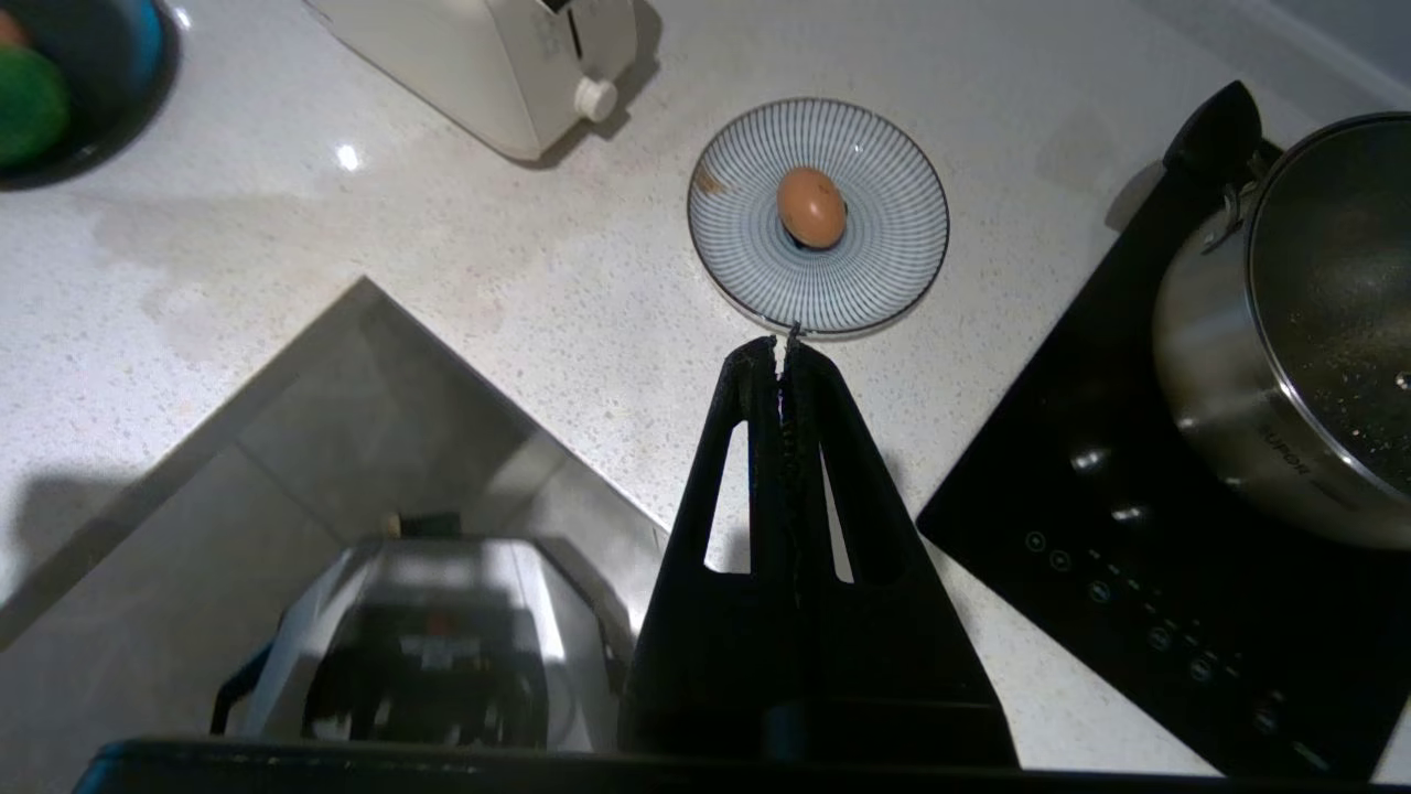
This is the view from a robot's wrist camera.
Q: If the brown egg located at (810, 200) tows the white toaster behind it, which way is the pair heading in the image, left or right?
A: right
Q: Someone behind the camera has a finger on the white toaster. Should I tell them to slide it right or left to reach the brown egg located at (810, 200)?
A: right
Q: If claim one is that the striped plate located at (840, 290) is narrower than the brown egg located at (810, 200) and claim two is that the striped plate located at (840, 290) is wider than the brown egg located at (810, 200), which is accurate, claim two or claim one?
A: claim two
Q: Suppose the picture is drawn on a screen starting at its top row. Which shows up first, the brown egg located at (810, 200) or the white toaster?
A: the white toaster
